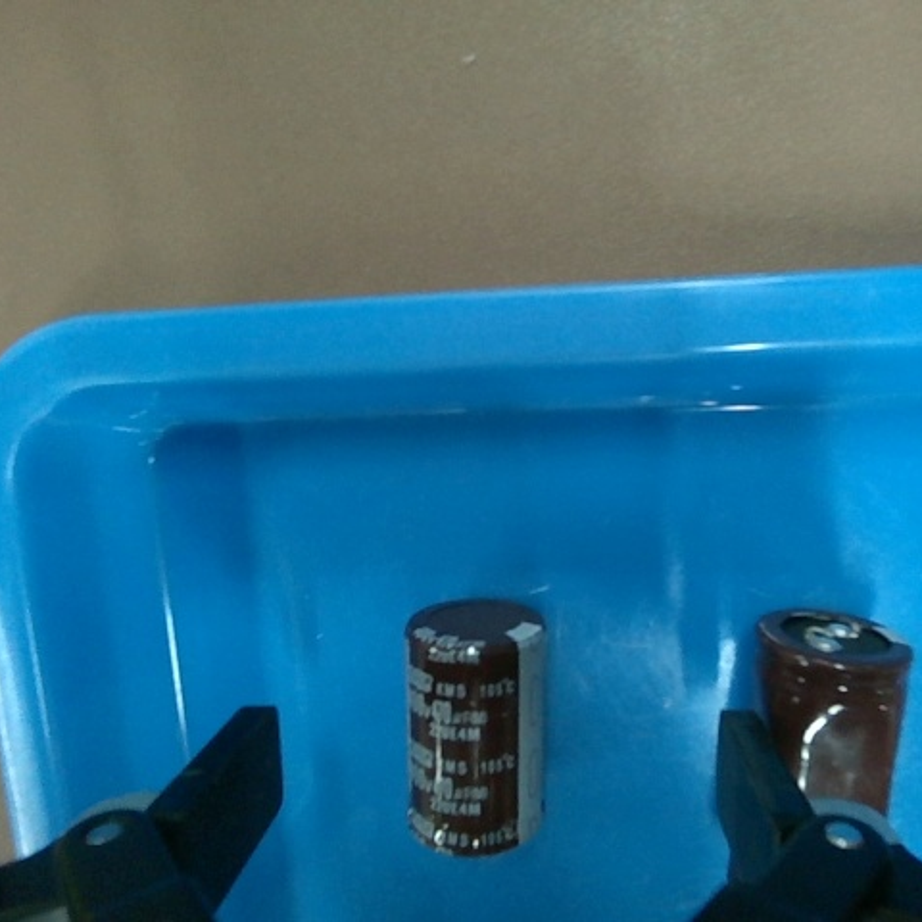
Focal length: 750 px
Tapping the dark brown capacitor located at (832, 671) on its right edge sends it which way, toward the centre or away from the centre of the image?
Toward the centre

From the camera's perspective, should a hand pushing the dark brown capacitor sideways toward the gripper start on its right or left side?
Right

